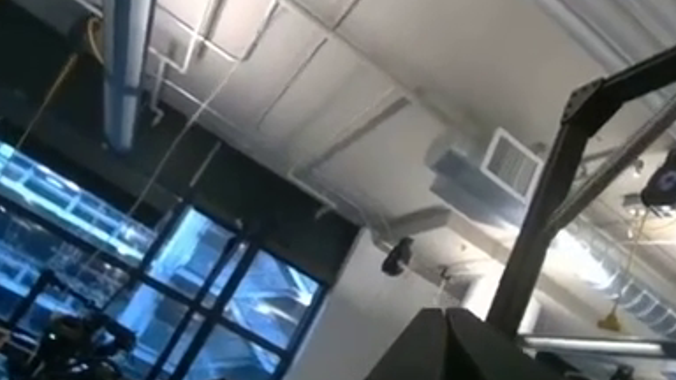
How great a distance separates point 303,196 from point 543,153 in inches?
92.11

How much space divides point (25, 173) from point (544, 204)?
4.287 metres

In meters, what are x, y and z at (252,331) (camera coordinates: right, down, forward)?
(-0.651, 1.105, 4.467)

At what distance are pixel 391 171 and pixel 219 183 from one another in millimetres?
1490

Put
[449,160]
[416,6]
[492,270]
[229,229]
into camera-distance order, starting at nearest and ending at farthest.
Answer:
[416,6] → [449,160] → [492,270] → [229,229]

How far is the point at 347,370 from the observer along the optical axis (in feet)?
14.164

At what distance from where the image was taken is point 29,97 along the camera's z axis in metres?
4.386

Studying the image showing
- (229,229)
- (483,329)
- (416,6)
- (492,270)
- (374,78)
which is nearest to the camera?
(483,329)

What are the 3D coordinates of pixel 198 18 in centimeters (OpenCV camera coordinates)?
(-81.4, -101.0, 354.8)

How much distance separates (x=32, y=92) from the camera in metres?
4.398

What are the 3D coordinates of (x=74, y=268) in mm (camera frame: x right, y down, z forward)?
(-1830, 558, 4179)

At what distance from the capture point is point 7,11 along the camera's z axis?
14.794ft

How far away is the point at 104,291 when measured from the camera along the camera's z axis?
4204 millimetres

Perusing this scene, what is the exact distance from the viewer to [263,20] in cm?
323.1

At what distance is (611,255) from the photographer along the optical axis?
297.2 cm

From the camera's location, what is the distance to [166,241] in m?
4.435

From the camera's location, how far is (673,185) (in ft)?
7.578

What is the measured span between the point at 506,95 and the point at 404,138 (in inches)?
34.99

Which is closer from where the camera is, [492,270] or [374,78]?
[374,78]

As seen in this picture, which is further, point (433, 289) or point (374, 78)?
point (433, 289)

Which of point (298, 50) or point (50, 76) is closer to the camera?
point (298, 50)

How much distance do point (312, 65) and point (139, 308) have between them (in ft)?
7.225

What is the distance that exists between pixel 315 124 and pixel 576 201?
10.866 ft
